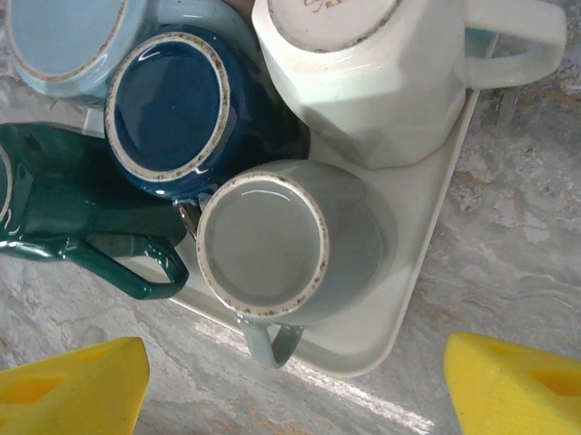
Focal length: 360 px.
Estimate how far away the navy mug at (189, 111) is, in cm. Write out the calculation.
Real size ≈ 8.0 cm
Edge pixels: (109, 145), (259, 83)
Apparent size = √((259 - 109)² + (145 - 83)²) = 162 px
Depth = focal length · real size / apparent size = 360 · 8.0 / 162 = 17.8 cm
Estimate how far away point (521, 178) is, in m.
0.188
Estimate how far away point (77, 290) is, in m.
0.298
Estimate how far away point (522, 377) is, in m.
0.066
